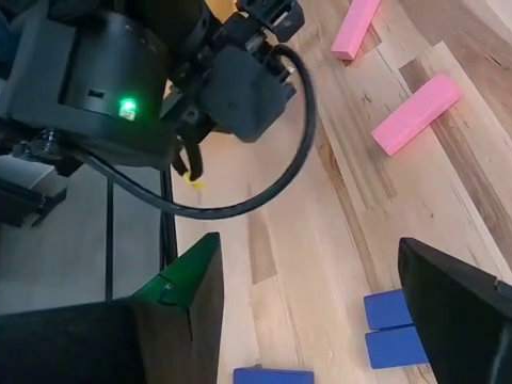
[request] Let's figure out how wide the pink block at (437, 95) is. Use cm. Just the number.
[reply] 2.6
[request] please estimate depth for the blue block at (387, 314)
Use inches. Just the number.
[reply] 9.9
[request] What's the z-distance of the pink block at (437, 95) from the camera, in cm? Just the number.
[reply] 28.0
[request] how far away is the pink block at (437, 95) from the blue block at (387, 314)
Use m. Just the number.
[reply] 0.176
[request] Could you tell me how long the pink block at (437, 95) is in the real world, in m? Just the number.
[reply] 0.074
